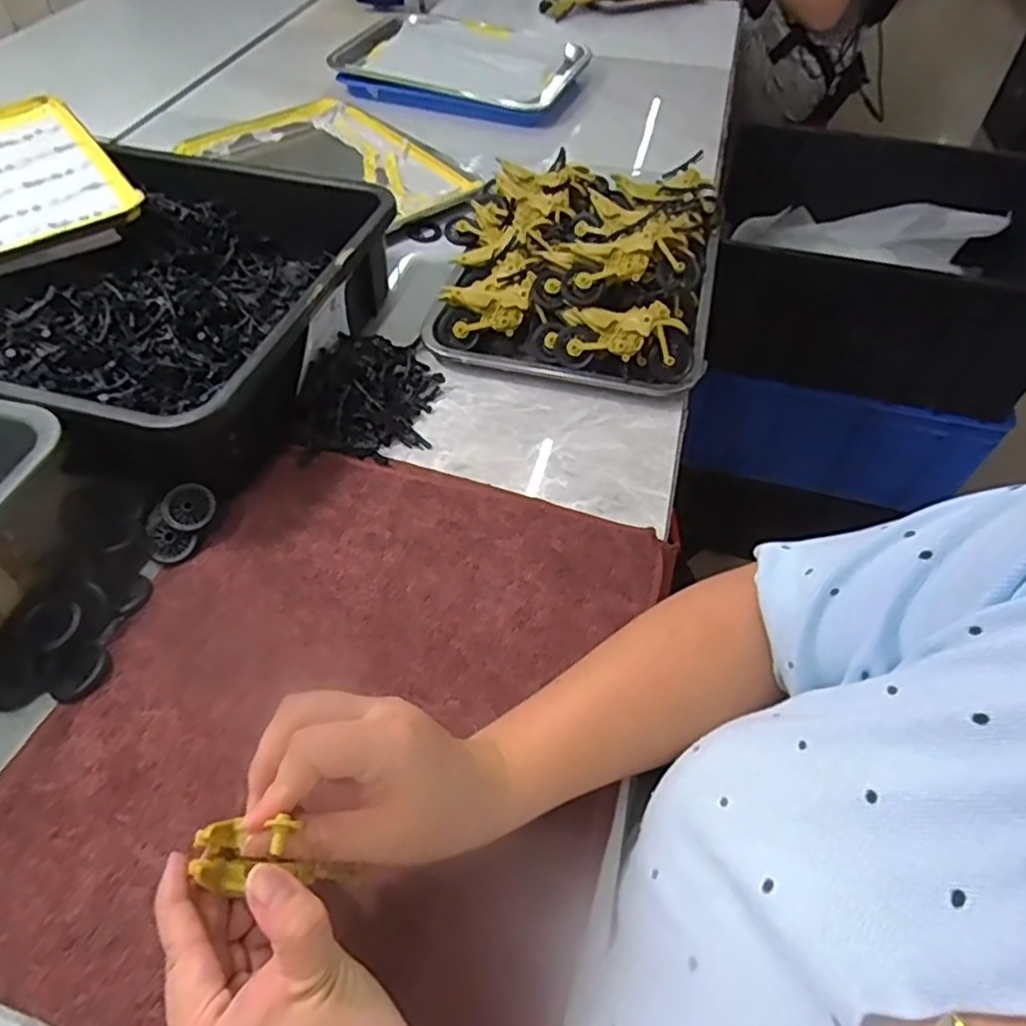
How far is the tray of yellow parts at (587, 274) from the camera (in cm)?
69.8
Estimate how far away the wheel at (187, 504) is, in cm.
50.2
